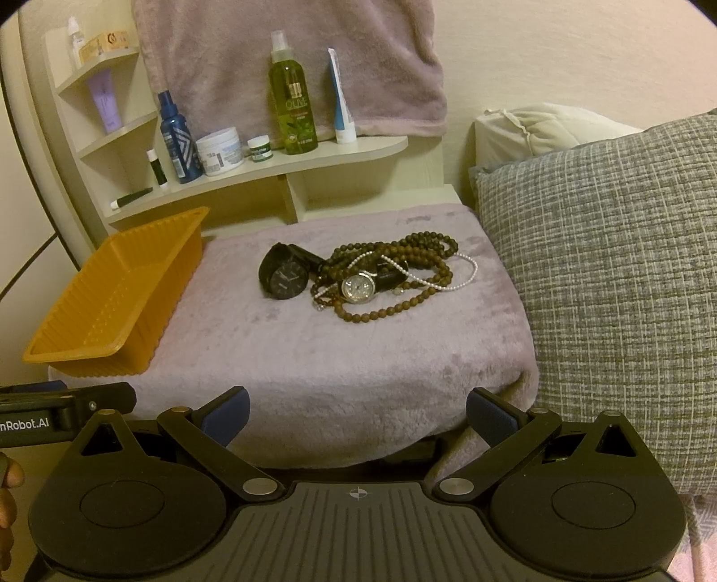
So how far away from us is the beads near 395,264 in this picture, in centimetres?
approximately 31.5 centimetres

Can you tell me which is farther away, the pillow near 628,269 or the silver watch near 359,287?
the silver watch

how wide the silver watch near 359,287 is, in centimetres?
approximately 3.2 centimetres

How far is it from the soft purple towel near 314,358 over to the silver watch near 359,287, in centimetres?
approximately 8.0 centimetres

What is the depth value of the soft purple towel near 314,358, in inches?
approximately 11.0 inches

